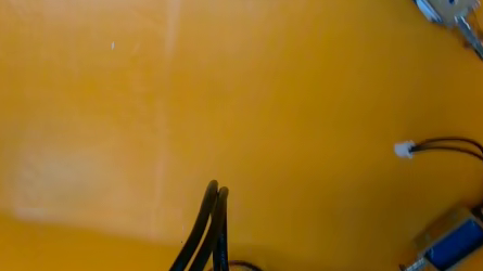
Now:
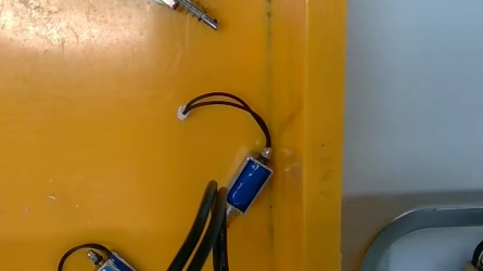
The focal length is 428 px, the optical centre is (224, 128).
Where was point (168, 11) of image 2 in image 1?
[429, 25]
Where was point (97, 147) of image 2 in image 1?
[285, 163]
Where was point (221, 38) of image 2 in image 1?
[480, 69]
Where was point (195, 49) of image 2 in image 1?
[443, 76]
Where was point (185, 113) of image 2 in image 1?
[410, 151]
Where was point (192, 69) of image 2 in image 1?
[430, 99]
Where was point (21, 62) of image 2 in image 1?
[224, 49]
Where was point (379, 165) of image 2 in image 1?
out of view
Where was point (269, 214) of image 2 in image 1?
out of view
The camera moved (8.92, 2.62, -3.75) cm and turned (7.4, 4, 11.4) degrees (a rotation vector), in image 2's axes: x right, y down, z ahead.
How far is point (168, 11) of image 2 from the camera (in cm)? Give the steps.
Match in image 1: (429, 25)
Lens distortion: small
Without the rotation = (429, 25) rotated by (-7.4, -4, -11.4) degrees = (371, 51)
Shift in x = 371 - 168 = 203 px
Pixels from centre = 371 - 224 = 147 px
Depth = (focal length · move right - pixels from centre · move ahead) / shift = (428 · 8.92 - 147 · (-3.75)) / 203 = (3817.76 - (-551.25)) / 203 = 4369.01 / 203 = 21.5 cm
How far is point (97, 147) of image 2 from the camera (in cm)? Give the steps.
Match in image 1: (285, 163)
Lens distortion: small
Without the rotation = (285, 163) rotated by (-7.4, -4, -11.4) degrees = (267, 209)
Shift in x = 267 - 97 = 170 px
Pixels from centre = 267 - 224 = 43 px
Depth = (focal length · move right - pixels from centre · move ahead) / shift = (428 · 8.92 - 43 · (-3.75)) / 170 = (3817.76 - (-161.25)) / 170 = 3979.01 / 170 = 23.4 cm
